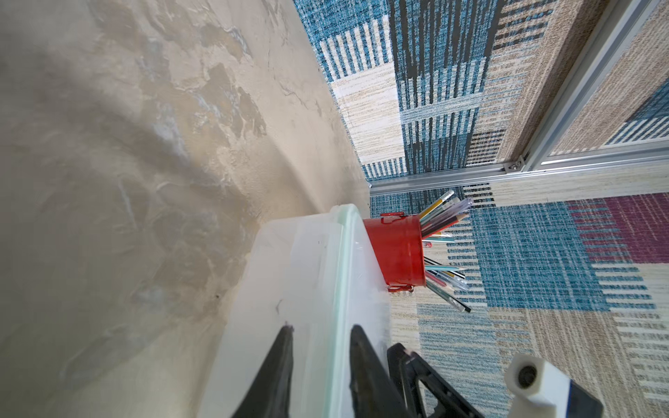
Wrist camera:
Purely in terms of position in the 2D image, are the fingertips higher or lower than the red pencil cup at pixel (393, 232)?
Lower.
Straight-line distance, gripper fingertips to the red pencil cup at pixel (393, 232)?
230 millimetres.
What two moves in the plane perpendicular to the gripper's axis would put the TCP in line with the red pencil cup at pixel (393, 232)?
Right 92 millimetres, down 83 millimetres.
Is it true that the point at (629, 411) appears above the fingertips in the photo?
No.
